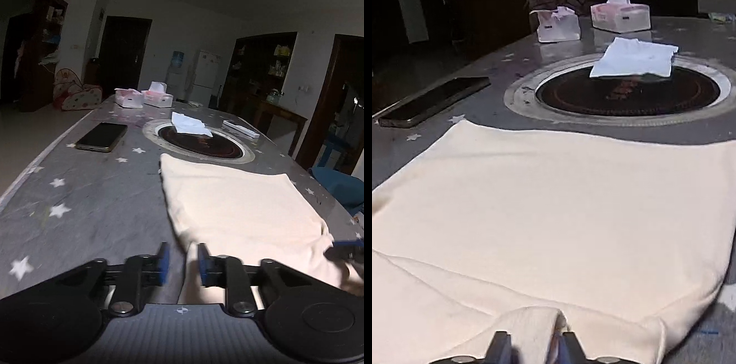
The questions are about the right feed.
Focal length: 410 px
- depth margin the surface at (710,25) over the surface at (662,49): 23.5 centimeters
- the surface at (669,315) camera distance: 18.1 centimeters
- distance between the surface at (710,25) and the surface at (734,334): 86.8 centimeters
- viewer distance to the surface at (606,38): 79.5 centimeters
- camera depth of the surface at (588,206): 27.7 centimeters
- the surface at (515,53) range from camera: 77.6 centimeters
